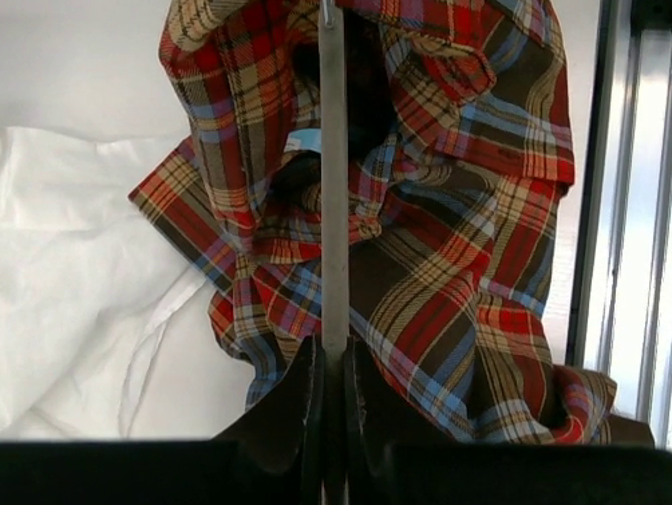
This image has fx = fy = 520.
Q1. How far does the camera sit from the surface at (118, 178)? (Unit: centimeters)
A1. It's roughly 44.5 centimeters from the lens.

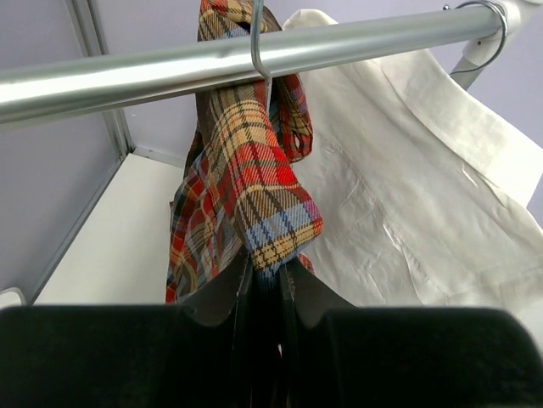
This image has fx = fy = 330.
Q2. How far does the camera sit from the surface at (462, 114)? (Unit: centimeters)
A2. It's roughly 25.7 centimeters from the lens.

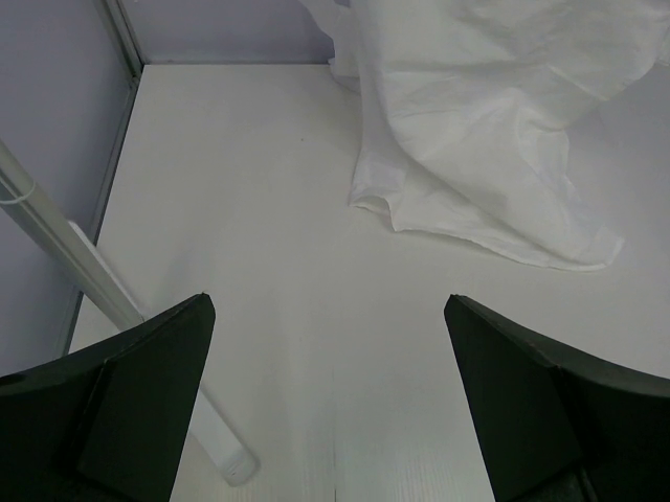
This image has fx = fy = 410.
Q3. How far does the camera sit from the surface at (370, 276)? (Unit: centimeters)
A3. It's roughly 50.4 centimeters from the lens.

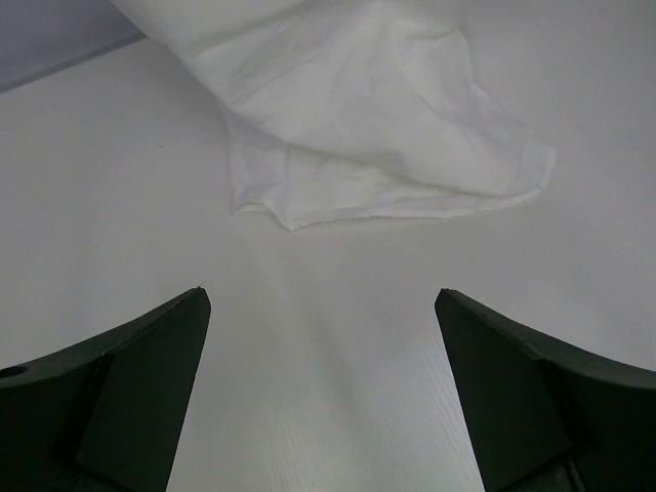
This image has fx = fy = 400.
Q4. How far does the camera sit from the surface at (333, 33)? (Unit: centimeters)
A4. It's roughly 38.9 centimeters from the lens.

